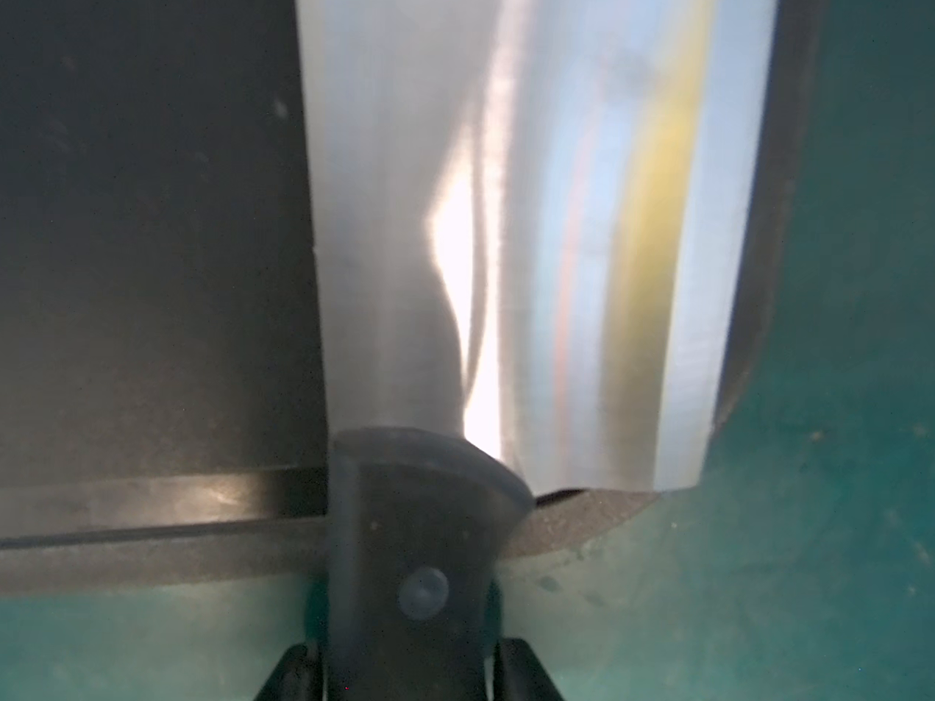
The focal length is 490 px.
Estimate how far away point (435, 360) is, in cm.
7.8
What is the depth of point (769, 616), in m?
0.102
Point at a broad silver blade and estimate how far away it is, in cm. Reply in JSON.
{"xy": [539, 35], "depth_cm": 6.6}
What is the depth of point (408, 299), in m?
0.075
